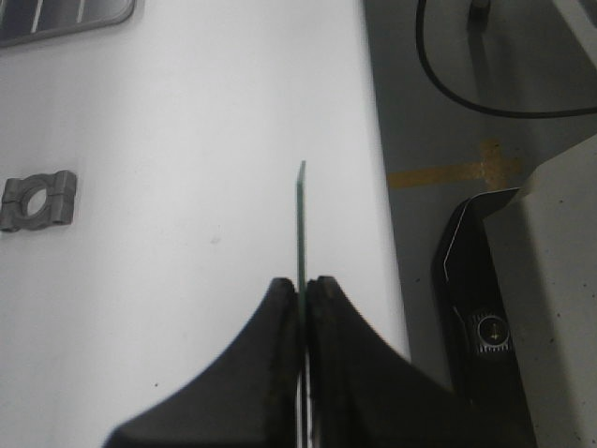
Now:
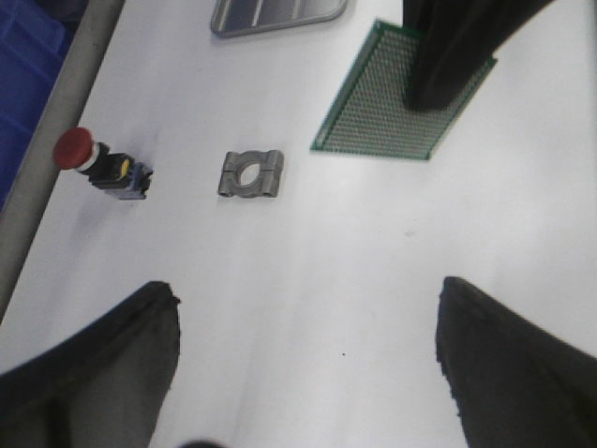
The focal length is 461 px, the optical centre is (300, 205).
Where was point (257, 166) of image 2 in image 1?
[44, 191]
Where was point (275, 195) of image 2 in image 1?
[68, 221]
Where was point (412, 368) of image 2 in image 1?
hidden
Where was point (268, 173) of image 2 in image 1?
[57, 198]
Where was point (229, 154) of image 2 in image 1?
[9, 181]
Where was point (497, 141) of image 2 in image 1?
[289, 139]
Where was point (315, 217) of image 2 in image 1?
[116, 240]
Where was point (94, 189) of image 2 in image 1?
out of view
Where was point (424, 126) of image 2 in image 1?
moved
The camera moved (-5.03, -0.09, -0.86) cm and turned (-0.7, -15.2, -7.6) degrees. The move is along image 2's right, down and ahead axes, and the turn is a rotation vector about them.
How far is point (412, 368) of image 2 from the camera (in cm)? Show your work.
Match in image 1: hidden, so can't triangulate
Depth by eye ~ 27.6 cm
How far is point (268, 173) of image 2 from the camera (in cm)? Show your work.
Match in image 1: (57, 198)
Lens distortion: small
Without the rotation = (57, 198) rotated by (0.7, 15.2, 7.6) degrees = (200, 172)
Disparity in x = 200 - 268 = -68 px
Pixels from centre = 200 - 300 = -100 px
Depth = (focal length * move right - pixels from centre * move ahead) / disparity = (461 * (-5.03) - (-100) * (-0.86)) / (-68) = (-2318.83 - 86) / (-68) = -2404.83 / (-68) = 35.4 cm
